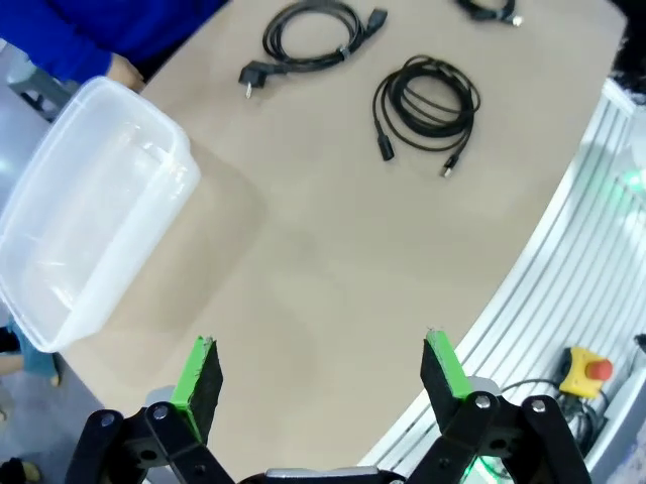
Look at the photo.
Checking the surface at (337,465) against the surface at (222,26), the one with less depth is the surface at (337,465).
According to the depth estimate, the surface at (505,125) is 46 centimeters from the camera.
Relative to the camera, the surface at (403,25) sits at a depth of 49 centimeters.
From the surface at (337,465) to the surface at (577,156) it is 70 centimeters.
